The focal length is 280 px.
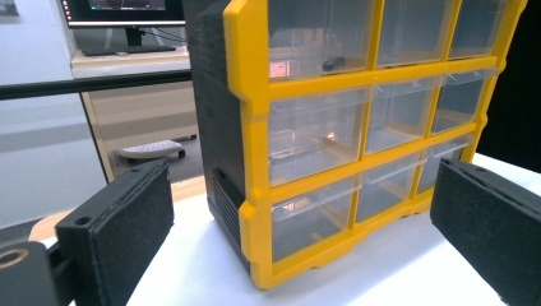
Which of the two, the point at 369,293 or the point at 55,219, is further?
the point at 55,219

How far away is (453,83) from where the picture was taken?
12.85 inches

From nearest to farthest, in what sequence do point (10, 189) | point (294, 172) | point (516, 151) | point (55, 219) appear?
point (294, 172) → point (55, 219) → point (516, 151) → point (10, 189)

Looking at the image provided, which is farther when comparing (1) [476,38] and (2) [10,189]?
(2) [10,189]

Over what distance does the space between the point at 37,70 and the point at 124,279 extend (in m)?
1.38

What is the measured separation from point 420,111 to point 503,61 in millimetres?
160

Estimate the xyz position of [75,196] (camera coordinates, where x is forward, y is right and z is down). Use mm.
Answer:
(1325, -942, 212)

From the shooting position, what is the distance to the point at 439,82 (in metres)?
0.32

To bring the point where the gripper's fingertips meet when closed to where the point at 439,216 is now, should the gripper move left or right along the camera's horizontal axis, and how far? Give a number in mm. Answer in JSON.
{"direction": "right", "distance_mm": 48}

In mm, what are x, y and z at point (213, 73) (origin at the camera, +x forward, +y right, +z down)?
(248, -52, -72)

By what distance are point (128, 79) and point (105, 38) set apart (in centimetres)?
99.6

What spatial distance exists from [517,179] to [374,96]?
0.42 metres

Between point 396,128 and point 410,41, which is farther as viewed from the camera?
point 396,128

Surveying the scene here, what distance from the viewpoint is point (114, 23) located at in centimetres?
148.6

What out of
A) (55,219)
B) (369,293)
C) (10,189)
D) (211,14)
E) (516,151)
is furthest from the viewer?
(10,189)

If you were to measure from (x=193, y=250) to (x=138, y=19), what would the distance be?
1.60m

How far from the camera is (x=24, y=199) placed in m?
1.23

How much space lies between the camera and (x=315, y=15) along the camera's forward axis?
0.714 feet

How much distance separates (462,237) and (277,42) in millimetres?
173

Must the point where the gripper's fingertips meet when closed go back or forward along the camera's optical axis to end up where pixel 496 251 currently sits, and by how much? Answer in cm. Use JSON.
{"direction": "back", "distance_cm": 4.1}

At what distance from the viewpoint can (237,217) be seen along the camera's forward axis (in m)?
0.26

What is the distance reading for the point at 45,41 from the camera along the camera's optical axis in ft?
3.45

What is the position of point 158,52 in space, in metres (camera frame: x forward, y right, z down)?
(1.448, -0.591, -0.527)

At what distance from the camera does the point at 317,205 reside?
0.903 feet

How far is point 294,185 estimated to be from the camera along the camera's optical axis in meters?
0.26

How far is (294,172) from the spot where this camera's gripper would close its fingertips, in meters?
0.15

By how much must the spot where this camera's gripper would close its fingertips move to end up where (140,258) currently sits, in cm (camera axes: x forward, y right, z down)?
(-3.8, -4.5, 2.2)
